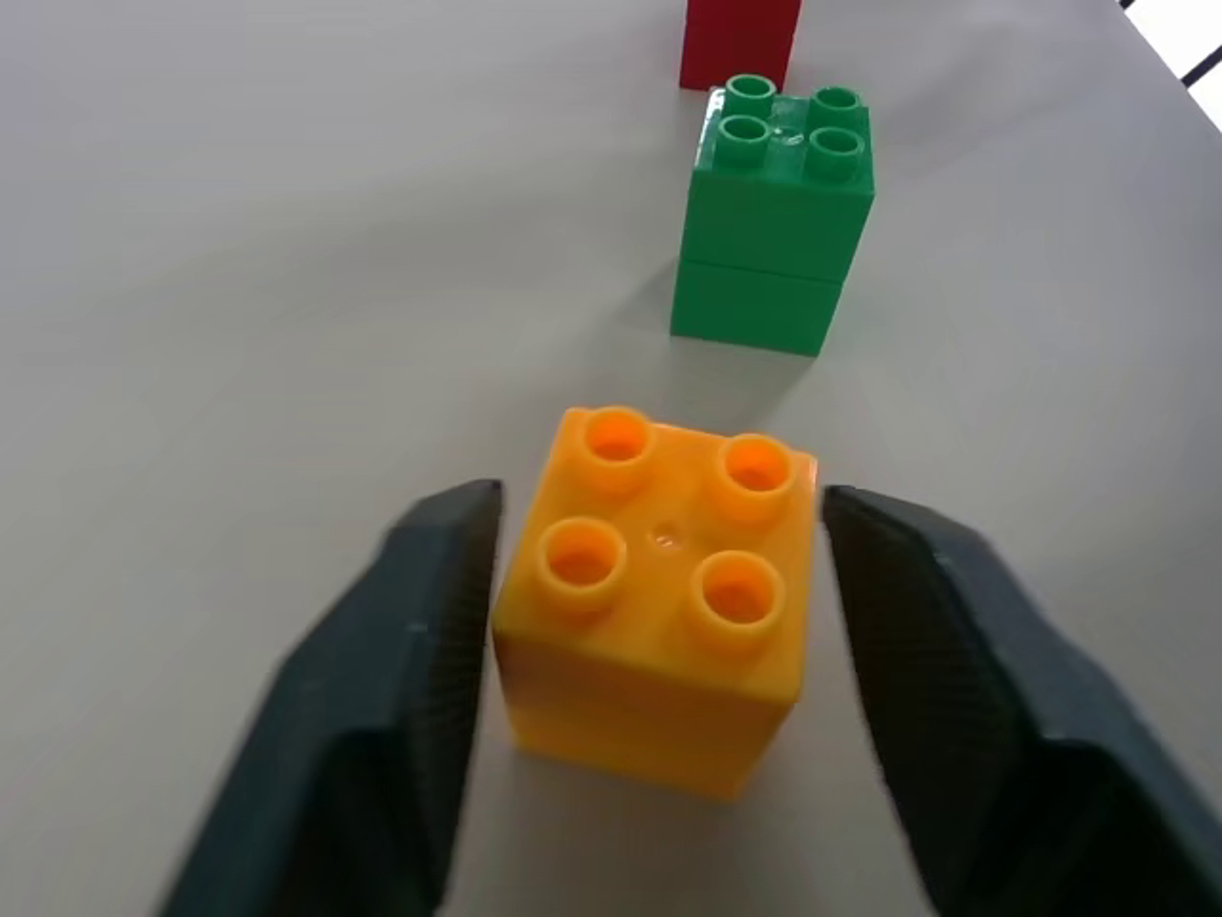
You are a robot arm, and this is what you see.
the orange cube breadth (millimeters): 33
